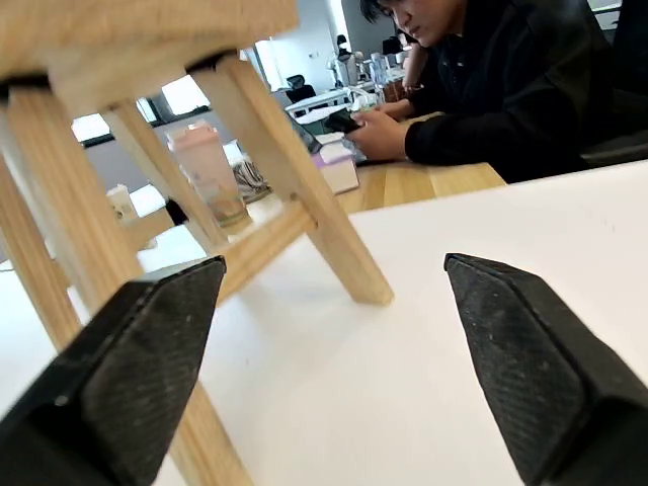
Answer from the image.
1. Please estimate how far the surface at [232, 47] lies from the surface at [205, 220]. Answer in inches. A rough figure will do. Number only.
7
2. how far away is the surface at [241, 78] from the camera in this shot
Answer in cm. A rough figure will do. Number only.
20
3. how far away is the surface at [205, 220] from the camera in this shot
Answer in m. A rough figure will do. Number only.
0.33
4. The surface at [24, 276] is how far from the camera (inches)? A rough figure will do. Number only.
8
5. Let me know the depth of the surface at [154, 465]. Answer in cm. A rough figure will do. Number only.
6
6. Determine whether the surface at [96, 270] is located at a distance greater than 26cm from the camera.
No.
